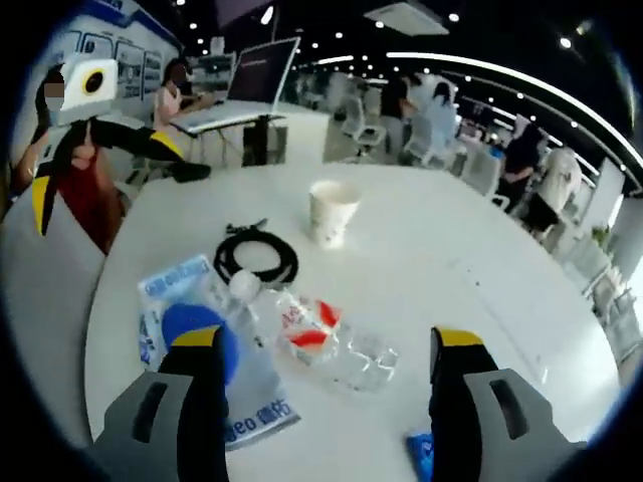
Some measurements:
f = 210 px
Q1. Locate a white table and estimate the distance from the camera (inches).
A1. (502,291), 11 inches

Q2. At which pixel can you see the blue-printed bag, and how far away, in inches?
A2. (176,301), 7 inches

